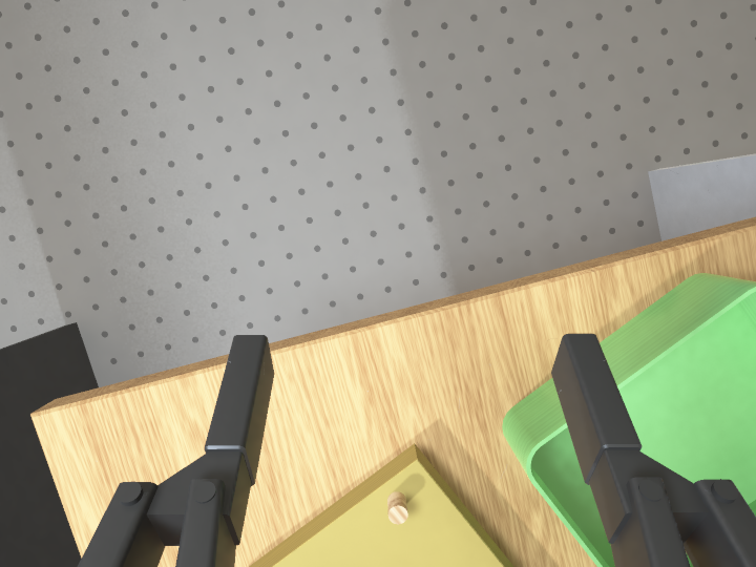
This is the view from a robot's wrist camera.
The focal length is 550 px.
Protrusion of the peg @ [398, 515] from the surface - 1.5 cm
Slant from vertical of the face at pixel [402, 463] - 1°
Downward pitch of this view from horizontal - 83°
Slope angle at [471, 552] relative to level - 0°
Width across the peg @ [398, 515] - 1.0 cm
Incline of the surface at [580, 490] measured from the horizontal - 0°
